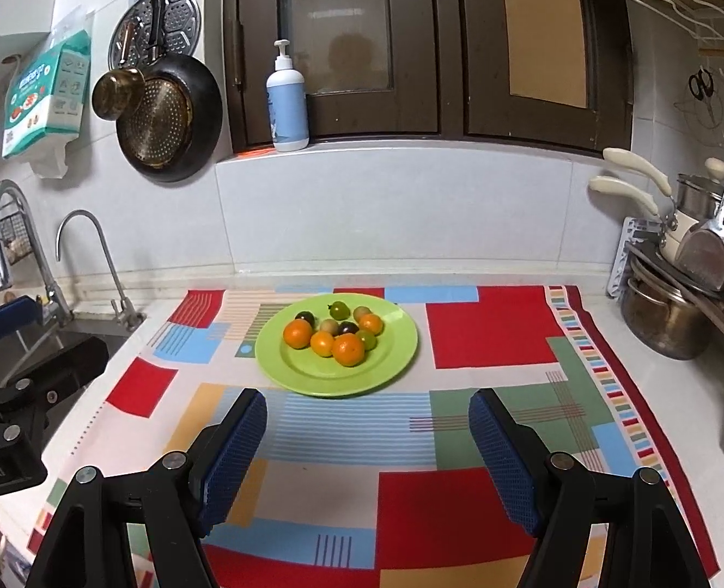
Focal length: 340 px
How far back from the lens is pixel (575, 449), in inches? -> about 10.8 in
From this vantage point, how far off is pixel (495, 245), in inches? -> about 20.7 in
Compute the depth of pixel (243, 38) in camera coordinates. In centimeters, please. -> about 42.9 cm
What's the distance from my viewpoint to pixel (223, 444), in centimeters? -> about 8.1 cm
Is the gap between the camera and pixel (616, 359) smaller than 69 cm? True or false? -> true
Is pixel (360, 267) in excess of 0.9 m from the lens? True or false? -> false
